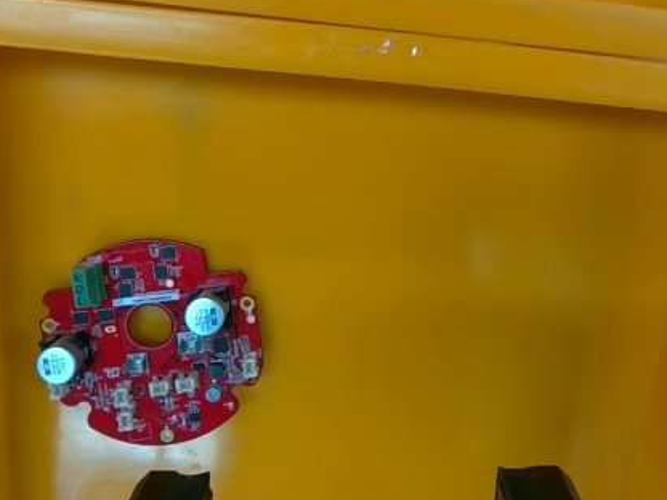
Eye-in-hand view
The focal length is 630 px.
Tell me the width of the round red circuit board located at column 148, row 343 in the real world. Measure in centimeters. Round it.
9 centimetres
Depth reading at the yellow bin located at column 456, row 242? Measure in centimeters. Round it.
28 centimetres
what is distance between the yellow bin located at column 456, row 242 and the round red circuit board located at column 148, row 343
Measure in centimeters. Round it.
14 centimetres
